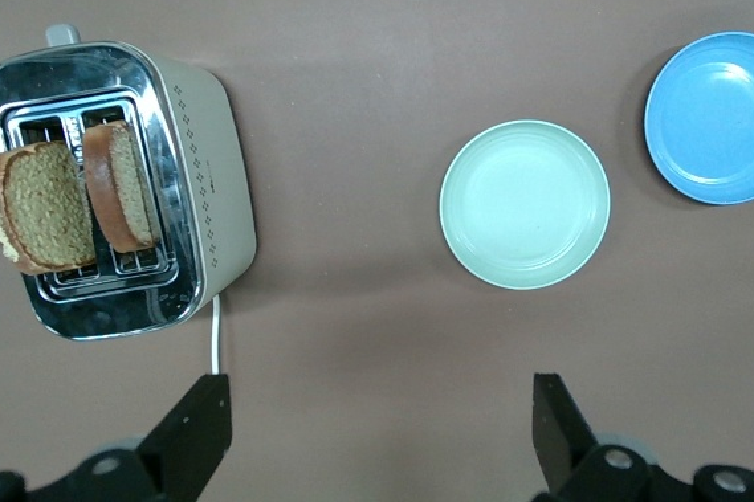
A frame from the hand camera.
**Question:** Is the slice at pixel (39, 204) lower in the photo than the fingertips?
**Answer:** No.

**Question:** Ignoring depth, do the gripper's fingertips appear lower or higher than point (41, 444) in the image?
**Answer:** Higher.

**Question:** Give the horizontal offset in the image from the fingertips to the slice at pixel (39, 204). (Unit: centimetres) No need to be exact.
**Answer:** Left 29 cm.

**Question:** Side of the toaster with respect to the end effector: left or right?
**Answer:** Left.

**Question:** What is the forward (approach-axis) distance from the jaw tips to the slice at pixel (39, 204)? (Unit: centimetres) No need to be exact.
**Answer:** 24 cm.

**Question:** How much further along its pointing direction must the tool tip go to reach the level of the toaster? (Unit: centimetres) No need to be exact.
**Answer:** 26 cm.

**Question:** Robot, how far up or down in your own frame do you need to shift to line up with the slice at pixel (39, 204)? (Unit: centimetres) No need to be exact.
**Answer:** Up 3 cm.

